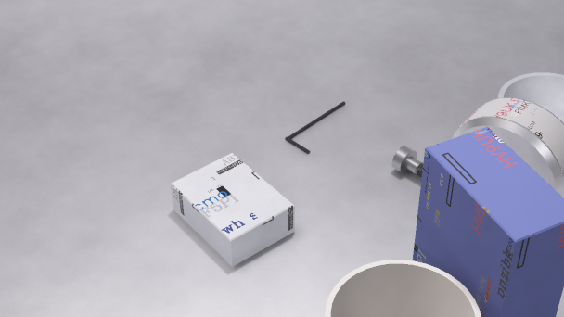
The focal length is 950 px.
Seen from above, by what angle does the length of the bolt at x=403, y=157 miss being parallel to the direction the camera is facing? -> 44 degrees
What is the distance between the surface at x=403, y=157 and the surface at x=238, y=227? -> 14.1 centimetres
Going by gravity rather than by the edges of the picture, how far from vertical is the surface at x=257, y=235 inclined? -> 0 degrees
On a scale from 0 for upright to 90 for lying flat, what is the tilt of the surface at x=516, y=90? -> 41 degrees
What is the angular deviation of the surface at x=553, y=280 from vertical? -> 0 degrees
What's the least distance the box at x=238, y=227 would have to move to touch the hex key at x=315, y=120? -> 5.7 centimetres
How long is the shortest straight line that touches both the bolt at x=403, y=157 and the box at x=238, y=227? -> 9.4 centimetres
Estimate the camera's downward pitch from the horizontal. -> 40 degrees
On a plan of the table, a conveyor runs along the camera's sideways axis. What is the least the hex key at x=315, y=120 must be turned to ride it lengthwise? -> 45 degrees
